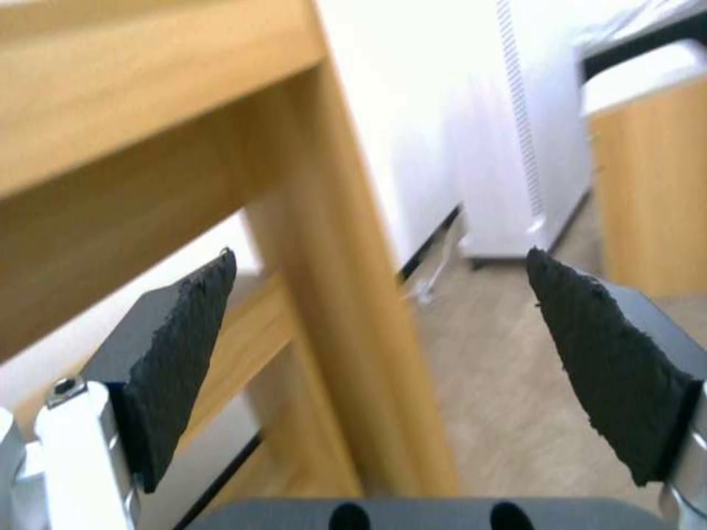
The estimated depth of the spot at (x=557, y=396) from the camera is 82.2 cm.
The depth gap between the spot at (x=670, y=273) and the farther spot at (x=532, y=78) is 31.2 cm.
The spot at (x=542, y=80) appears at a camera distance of 121.7 cm.
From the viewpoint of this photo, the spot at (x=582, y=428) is 73.8 cm away.
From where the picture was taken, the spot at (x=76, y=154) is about 29.7 cm away.
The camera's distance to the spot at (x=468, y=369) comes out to 101.4 cm.
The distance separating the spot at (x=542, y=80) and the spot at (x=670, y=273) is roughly 62.1 cm.
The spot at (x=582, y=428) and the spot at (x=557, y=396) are 8.8 cm apart.
